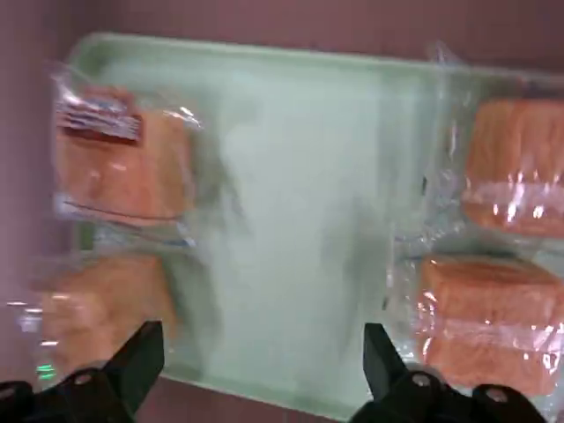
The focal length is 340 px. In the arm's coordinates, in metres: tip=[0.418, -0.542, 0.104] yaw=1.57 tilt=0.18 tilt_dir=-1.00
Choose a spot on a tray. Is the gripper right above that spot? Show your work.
Tray: at (291, 221)
Going straight down, the gripper lands at: (296, 253)
Error right in the image ≈ -0.004 m
Error up in the image ≈ 0.024 m
Image right, in the arm's axes = (cos(yaw), sin(yaw)) = (cos(1.57), sin(1.57)) = (0.001, 1.000)
Image up, in the arm's axes = (-sin(yaw), cos(yaw)) = (-1.000, 0.001)
Move = error right × image right + error up × image up = -0.004 × (0.001, 1.000) + 0.024 × (-1.000, 0.001) = (-0.024, -0.004) m
New position = tip + move = (0.418, -0.542) + (-0.024, -0.004) = (0.394, -0.546) m
Length of the move = √((-0.024)² + (-0.004)²) = 0.024 m
Lined up (within 0.02 m)? 0.024 ≥ 0.02, so no
